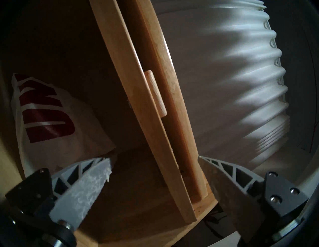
Q: Quick one: depth of the knob at [155, 93]?
A: 99 mm.
Q: Would point [93, 176] be farther from the viewpoint than point [174, 99]? Return a boolean.
A: False
Q: What's the camera's distance to point [272, 117]?
A: 1243 mm.
Q: distance from point [237, 68] to the knob at [155, 93]?
A: 1293 mm.
